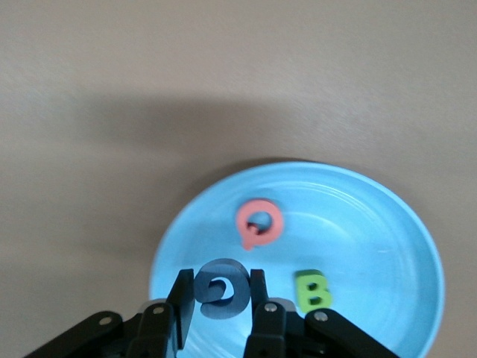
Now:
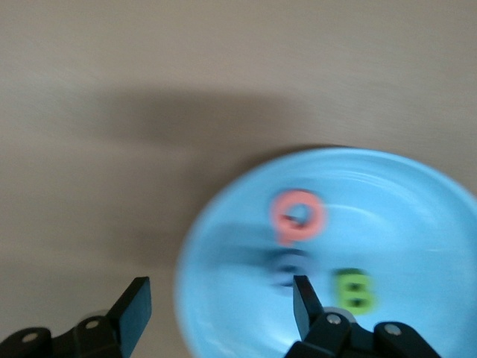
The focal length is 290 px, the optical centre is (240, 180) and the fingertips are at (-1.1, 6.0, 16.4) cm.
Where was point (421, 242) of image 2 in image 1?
[371, 245]
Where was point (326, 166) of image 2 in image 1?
[284, 178]
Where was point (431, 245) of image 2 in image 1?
[380, 247]
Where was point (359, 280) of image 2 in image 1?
[316, 280]
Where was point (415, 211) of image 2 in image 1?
[364, 217]
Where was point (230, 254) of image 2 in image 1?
[199, 258]
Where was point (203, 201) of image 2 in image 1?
[176, 209]
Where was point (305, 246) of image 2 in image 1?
[267, 250]
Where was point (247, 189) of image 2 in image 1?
[213, 198]
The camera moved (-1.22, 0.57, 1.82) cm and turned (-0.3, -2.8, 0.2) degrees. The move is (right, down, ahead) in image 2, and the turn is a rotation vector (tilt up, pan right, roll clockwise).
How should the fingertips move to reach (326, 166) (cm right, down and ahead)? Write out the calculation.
Match in image 1: (284, 178)
Lens distortion: small
With the camera's turn undone = (284, 178) rotated by (0.3, 2.8, -0.2) degrees = (299, 176)
Shift in x = 299 − 326 = -27 px
Pixels from centre = 299 − 240 = 59 px
Depth = (focal length × move right − pixels from centre × move ahead) / shift = (290 × (-1.22) − 59 × 1.82) / (-27) = (-353.8 − 107.38) / (-27) = -461.18 / (-27) = 17.1 cm
Right of the camera = (x − centre x) × depth / focal length = (326 − 240) × 17.1 / 290 = 5.1 cm
Down from the camera = (y − centre y) × depth / focal length = (166 − 180) × 17.1 / 290 = -0.8 cm
Offset = (right, down, depth) − fingertips = (5.1, -0.8, 17.1) − (-1.1, 6.0, 16.4) = (6.2, -6.8, 0.7) cm
Between the fingers? no
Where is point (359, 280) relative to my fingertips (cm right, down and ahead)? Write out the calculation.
Match in image 1: (316, 280)
Lens distortion: small
With the camera's turn undone = (316, 280) rotated by (0.3, 2.8, -0.2) degrees = (332, 279)
Shift in x = 332 − 359 = -27 px
Pixels from centre = 332 − 240 = 92 px
Depth = (focal length × move right − pixels from centre × move ahead) / shift = (290 × (-1.22) − 92 × 1.82) / (-27) = (-353.8 − 167.44) / (-27) = -521.24 / (-27) = 19.3 cm
Right of the camera ≈ 8.0 cm
Down from the camera ≈ 6.8 cm
Offset = (right, down, depth) − fingertips = (8.0, 6.8, 19.3) − (-1.1, 6.0, 16.4) = (9.1, 0.8, 2.9) cm
Between the fingers? no
